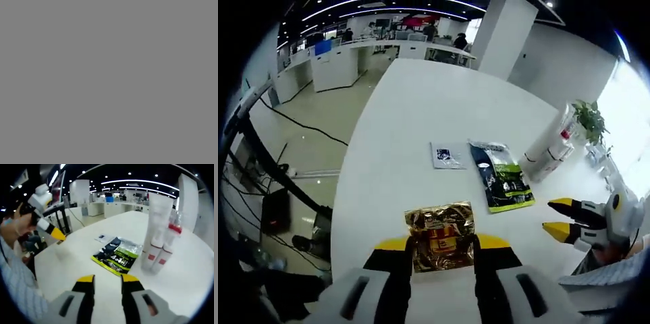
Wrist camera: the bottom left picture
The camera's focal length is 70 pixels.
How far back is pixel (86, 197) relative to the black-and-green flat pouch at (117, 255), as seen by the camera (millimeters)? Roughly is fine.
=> 3207 mm.
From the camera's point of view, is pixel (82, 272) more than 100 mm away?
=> Yes.
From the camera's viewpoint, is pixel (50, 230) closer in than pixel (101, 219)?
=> Yes.
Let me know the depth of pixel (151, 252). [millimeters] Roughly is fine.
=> 135 mm.
